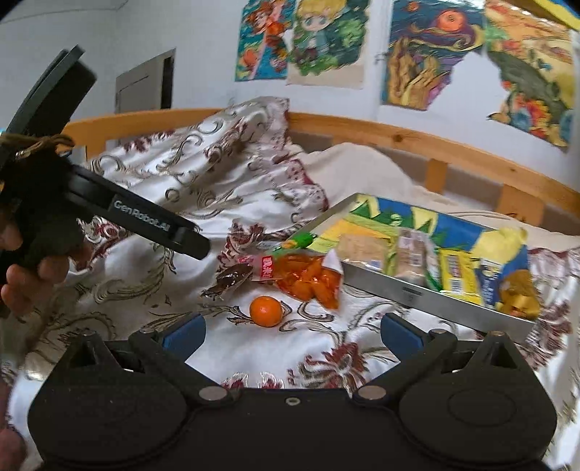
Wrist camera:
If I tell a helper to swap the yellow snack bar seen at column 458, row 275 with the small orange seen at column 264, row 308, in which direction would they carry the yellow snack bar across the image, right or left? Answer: left
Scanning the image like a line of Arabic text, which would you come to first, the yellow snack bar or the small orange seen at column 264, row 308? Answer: the yellow snack bar
